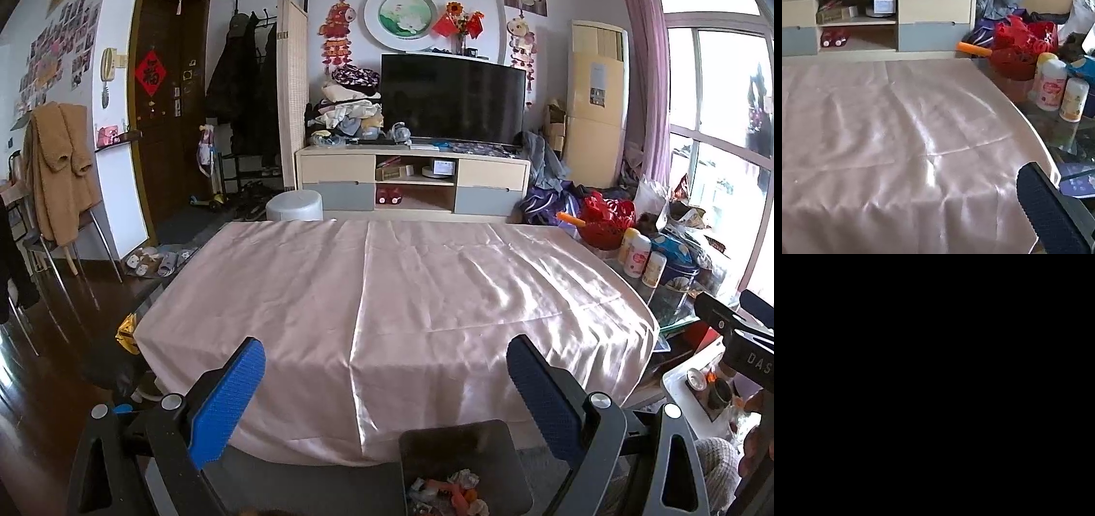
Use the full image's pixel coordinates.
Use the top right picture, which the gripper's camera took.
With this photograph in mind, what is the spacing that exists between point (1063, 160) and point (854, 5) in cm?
167.3

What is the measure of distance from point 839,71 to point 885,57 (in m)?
1.12

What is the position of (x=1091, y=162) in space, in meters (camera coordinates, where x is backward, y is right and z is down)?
(-0.513, 0.292, 0.075)

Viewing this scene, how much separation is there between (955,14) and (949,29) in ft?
0.34

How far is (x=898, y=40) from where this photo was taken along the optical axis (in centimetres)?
177.8

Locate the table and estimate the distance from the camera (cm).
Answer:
(818,149), 46.7 cm

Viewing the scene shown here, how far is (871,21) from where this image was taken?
5.618 feet

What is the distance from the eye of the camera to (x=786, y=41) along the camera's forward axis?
5.283 ft

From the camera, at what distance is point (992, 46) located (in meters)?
0.77

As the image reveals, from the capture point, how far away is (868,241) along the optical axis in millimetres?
406

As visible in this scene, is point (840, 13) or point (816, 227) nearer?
point (816, 227)

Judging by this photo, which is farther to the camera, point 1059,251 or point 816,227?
point 816,227

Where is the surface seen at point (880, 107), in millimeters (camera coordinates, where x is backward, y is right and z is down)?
(-602, -118, -41)

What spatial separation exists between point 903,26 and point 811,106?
4.194 ft

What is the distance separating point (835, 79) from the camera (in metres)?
0.69

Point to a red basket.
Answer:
[1023,45]

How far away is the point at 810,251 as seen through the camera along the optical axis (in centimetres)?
40.4

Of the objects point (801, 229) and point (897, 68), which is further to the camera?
point (897, 68)

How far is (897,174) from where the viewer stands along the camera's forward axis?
1.429ft
